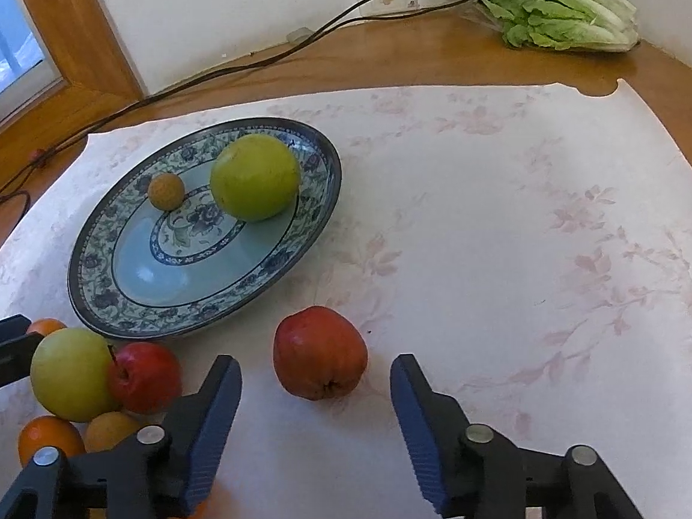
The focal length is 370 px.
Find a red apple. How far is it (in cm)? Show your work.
Position in the image: (319, 353)
Edges: (314, 305), (325, 399)
Size in the image = √((325 - 314)² + (399 - 305)²) = 95 px
Physical size ≈ 3.3 cm
Depth = focal length × physical size / size in the image = 370 × 3.3 / 95 = 12.9 cm
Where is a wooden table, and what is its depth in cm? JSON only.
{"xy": [437, 44], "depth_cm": 33.9}
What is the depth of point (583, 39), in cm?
26.0
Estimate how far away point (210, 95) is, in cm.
38.1
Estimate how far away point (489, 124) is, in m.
0.215
